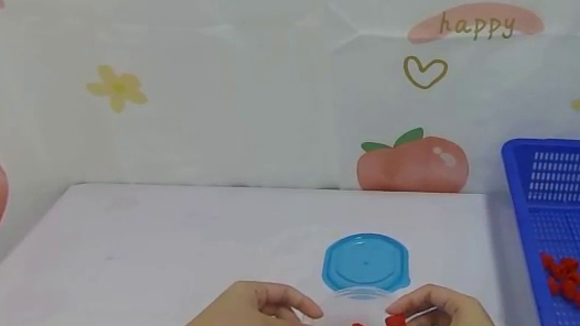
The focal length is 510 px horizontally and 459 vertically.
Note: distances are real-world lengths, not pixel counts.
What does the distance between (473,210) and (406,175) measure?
0.107 m

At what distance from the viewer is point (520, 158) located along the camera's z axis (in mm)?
636

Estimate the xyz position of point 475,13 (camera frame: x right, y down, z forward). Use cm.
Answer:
(20.5, -18.5, 53.6)

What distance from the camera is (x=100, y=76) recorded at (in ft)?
2.271

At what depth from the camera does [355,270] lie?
0.639m

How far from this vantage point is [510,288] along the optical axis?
0.593 meters

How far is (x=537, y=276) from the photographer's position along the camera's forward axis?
0.478 m

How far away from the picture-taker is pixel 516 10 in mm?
533

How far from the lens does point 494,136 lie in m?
0.651

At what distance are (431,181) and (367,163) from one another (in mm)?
95

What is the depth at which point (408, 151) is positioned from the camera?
2.272 ft

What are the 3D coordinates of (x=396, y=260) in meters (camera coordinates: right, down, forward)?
(0.130, 0.132, 0.636)

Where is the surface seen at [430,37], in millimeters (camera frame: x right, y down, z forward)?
(155, -155, 554)

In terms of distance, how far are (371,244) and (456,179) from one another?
0.530 feet

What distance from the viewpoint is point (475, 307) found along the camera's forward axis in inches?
17.84
